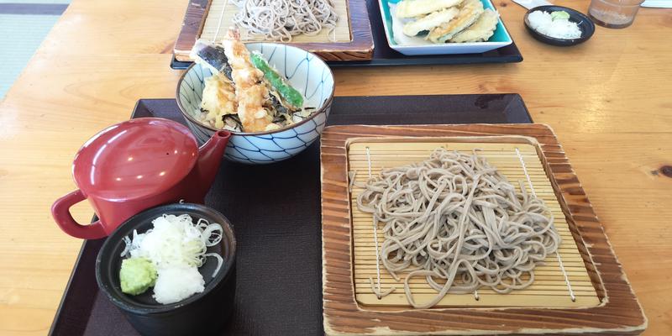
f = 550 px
Q: How far is the bamboo draining mat at x=486, y=296 from me, looking through this camera?
[A] 809 mm [B] 396 mm [C] 194 mm
A: B
Q: What's the camera's distance to the red teapot?
[A] 581 mm [B] 386 mm
A: B
Q: Of the two, the small black bowl at x=573, y=18 and the buckwheat soba noodle at x=458, y=226, which one is farther back?
[A] the buckwheat soba noodle [B] the small black bowl
A: B
Q: Estimate how far from the lens the spot at pixel x=156, y=13 is.
[A] 1297 mm [B] 737 mm
A: B
